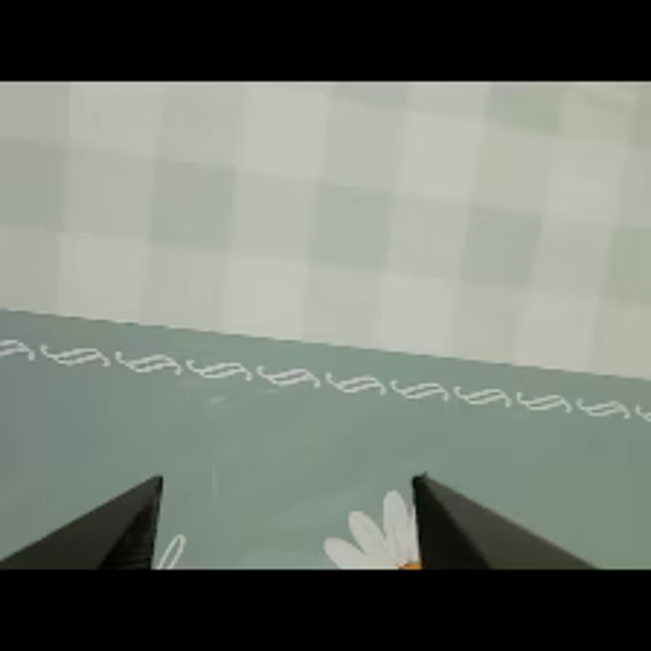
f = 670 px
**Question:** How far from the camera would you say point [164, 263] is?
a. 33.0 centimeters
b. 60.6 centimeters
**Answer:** a. 33.0 centimeters

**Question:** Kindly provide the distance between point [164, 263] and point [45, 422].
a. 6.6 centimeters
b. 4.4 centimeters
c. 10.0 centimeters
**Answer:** c. 10.0 centimeters

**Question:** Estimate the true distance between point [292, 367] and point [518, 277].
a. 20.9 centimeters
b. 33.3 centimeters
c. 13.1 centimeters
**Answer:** c. 13.1 centimeters

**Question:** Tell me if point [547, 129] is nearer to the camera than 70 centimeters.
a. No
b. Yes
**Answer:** b. Yes

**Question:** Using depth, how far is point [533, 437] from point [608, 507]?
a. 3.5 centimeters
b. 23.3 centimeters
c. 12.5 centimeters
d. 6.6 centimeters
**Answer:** d. 6.6 centimeters

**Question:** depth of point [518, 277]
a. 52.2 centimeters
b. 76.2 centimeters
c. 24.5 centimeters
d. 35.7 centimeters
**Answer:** d. 35.7 centimeters

